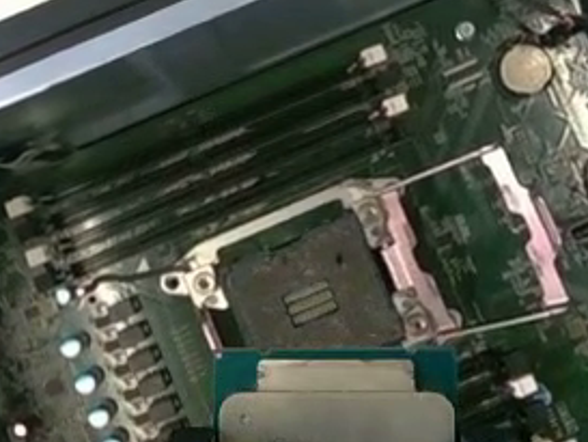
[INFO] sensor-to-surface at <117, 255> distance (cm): 33.9
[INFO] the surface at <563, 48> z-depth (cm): 33.6
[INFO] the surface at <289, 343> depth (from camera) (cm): 33.6
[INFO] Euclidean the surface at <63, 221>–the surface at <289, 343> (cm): 10.0
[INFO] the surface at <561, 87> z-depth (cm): 33.7
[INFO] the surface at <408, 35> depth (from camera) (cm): 33.7
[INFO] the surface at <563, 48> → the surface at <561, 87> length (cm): 1.6
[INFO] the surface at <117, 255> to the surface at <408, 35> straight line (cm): 14.4
